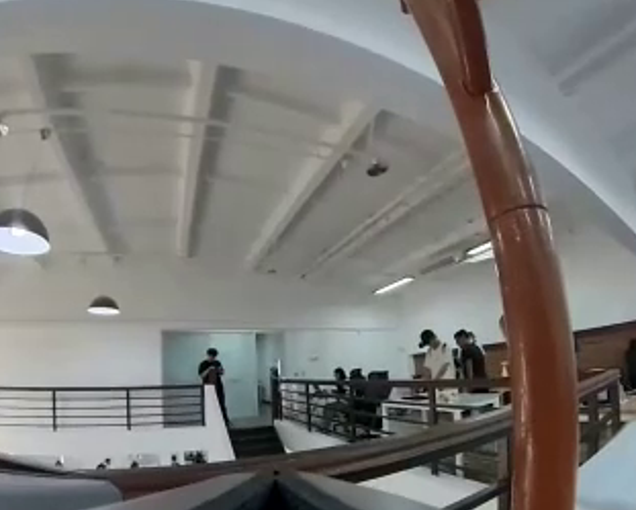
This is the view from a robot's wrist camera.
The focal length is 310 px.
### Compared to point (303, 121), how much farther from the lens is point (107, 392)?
It's 1.06 m farther away.

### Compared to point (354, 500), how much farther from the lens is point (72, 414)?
It's 3.88 m farther away.

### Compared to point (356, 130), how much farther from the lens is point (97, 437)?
It's 0.66 m farther away.

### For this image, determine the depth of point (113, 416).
Looks like 4.25 m.

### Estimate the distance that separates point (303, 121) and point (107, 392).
Looks like 5.34 m.

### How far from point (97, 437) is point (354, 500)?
Approximately 6.14 m.

